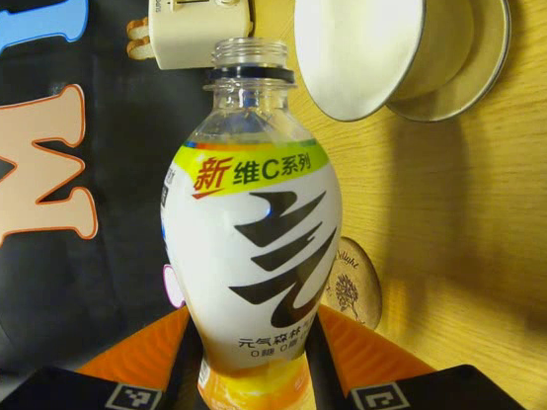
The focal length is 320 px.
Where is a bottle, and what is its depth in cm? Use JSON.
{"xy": [249, 204], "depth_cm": 7.9}
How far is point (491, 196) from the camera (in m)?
0.110
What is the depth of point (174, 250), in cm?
9.0
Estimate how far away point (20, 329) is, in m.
0.607
